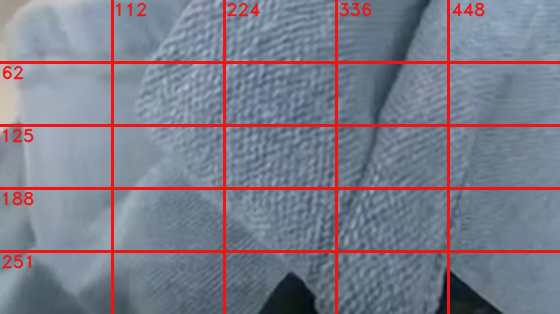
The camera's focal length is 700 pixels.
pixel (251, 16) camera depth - 9 centimeters
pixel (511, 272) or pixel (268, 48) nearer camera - pixel (268, 48)
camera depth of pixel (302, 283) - 9 centimeters
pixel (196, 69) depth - 9 centimeters
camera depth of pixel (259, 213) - 9 centimeters
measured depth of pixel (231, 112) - 9 centimeters
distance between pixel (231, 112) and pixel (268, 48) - 1 centimeter
